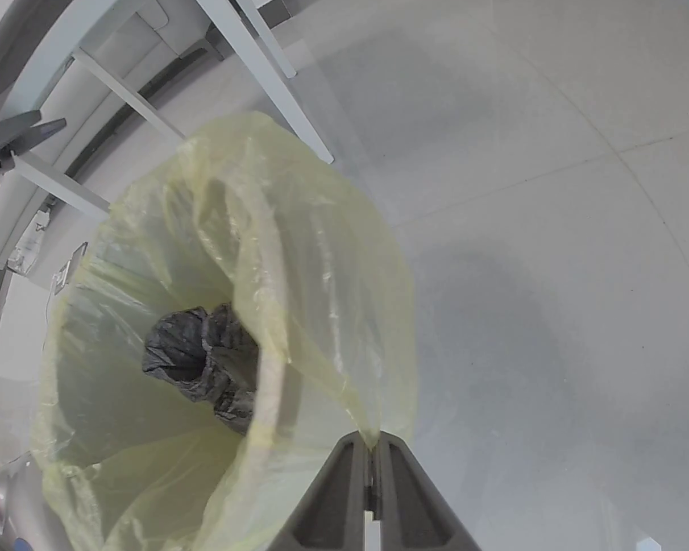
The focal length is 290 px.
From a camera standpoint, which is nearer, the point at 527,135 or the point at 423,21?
the point at 527,135

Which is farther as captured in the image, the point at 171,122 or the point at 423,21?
the point at 171,122

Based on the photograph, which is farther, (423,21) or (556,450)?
(423,21)

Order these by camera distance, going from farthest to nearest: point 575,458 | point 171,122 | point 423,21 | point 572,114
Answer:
1. point 171,122
2. point 423,21
3. point 572,114
4. point 575,458

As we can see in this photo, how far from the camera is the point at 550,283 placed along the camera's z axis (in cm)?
21.9

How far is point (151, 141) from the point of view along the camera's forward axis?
71.6 centimetres

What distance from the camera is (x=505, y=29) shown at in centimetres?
31.1

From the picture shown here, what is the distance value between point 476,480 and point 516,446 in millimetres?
45

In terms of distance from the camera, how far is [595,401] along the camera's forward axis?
0.574ft

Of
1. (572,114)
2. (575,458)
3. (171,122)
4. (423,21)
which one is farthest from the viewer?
(171,122)

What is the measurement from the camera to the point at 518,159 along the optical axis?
0.26 metres

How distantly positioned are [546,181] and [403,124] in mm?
182

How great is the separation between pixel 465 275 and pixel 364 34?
469 millimetres

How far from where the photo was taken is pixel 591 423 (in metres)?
0.17

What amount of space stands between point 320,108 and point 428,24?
229mm

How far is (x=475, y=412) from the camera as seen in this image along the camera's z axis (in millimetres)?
222

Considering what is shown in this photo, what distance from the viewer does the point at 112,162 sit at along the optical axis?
0.86 metres

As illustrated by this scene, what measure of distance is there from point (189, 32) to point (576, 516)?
1438mm

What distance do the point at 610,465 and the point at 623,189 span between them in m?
0.24

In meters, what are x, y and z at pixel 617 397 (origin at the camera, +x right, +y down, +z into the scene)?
(0.215, 0.096, 0.167)

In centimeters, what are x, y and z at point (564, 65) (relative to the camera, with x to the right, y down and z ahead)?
(26.4, -26.2, 25.8)

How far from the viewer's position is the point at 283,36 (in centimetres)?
56.5

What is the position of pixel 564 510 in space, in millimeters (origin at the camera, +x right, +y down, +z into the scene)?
(174, 189, 157)
